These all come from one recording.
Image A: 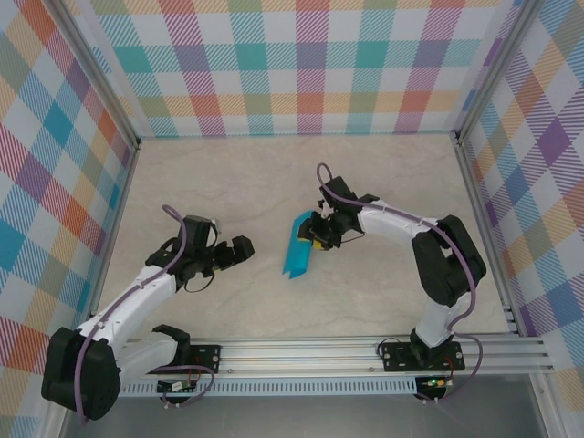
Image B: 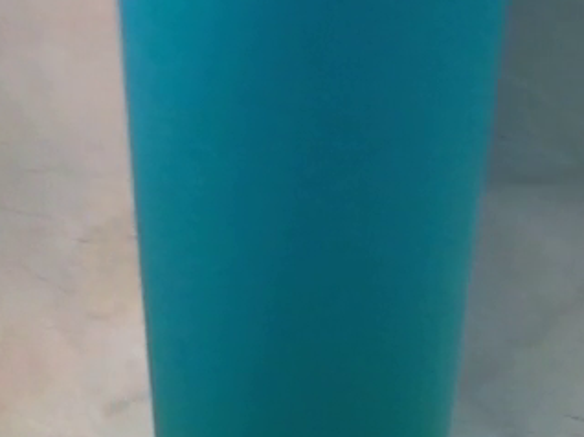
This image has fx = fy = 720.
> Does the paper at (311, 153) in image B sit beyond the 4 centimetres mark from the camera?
Yes
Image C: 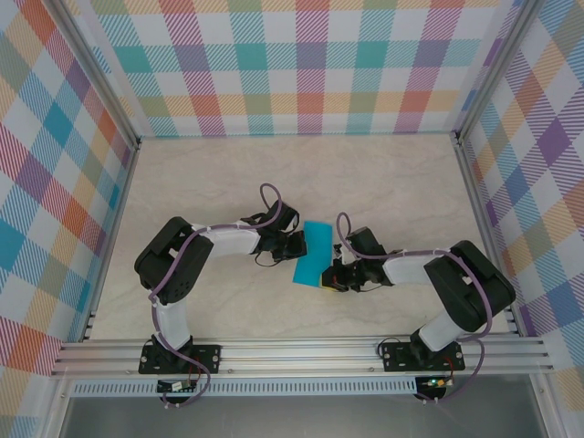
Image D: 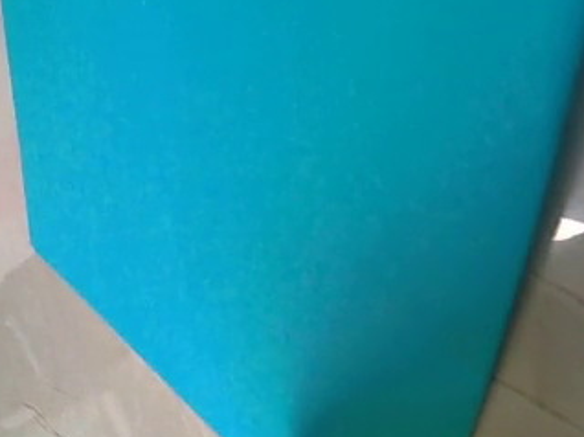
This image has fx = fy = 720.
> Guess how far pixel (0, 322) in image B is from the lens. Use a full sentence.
From where the picture was taken, pixel (0, 322) in image B is about 27.8 centimetres away.
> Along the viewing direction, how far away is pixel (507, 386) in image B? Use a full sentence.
The photo places pixel (507, 386) in image B at a depth of 14.2 centimetres.
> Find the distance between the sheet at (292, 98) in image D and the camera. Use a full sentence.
The distance between the camera and the sheet at (292, 98) in image D comes out to 7.2 centimetres.
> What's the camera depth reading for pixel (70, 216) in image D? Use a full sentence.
Pixel (70, 216) in image D has a depth from the camera of 12.4 centimetres.
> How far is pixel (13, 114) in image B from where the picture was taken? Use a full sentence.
Looking through the camera, pixel (13, 114) in image B is about 21.1 centimetres away.
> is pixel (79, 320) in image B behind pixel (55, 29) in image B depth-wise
Yes
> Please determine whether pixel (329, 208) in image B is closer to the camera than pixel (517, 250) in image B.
Yes
